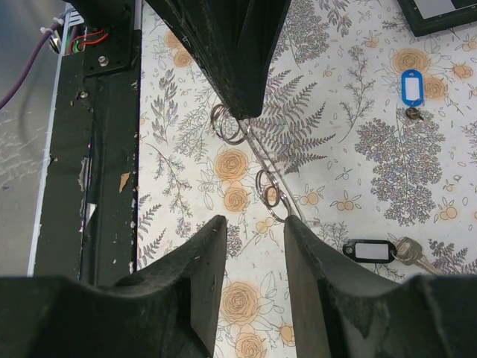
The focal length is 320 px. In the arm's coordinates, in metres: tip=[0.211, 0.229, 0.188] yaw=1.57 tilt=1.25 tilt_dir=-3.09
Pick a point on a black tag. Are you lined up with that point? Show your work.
Black tag: at (370, 251)
Going straight down, the gripper lands at: (288, 267)
Offset right in the picture ≈ 0.079 m
Offset up in the picture ≈ 0.013 m
Picture right, in the arm's axes = (cos(yaw), sin(yaw)) = (cos(1.57), sin(1.57)) = (0.001, 1.000)
Picture up, in the arm's axes = (-sin(yaw), cos(yaw)) = (-1.000, 0.001)
Move = offset right × picture right + offset up × picture up = 0.079 × (0.001, 1.000) + 0.013 × (-1.000, 0.001) = (-0.013, 0.079) m
Goal = tip + move = (0.211, 0.229) + (-0.013, 0.079) = (0.198, 0.308) m
Length of the move = √((-0.013)² + 0.079²) = 0.080 m
Lined up (within 0.02 m)? 0.080 ≥ 0.02, so no
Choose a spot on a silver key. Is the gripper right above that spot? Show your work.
Silver key: at (410, 256)
Going straight down, the gripper lands at: (288, 267)
Offset right in the picture ≈ 0.115 m
Offset up in the picture ≈ 0.007 m
Picture right, in the arm's axes = (cos(yaw), sin(yaw)) = (cos(1.57), sin(1.57)) = (0.001, 1.000)
Picture up, in the arm's axes = (-sin(yaw), cos(yaw)) = (-1.000, 0.001)
Move = offset right × picture right + offset up × picture up = 0.115 × (0.001, 1.000) + 0.007 × (-1.000, 0.001) = (-0.007, 0.115) m
Goal = tip + move = (0.211, 0.229) + (-0.007, 0.115) = (0.204, 0.344) m
Length of the move = √((-0.007)² + 0.115²) = 0.115 m
Lined up (within 0.02 m)? 0.115 ≥ 0.02, so no
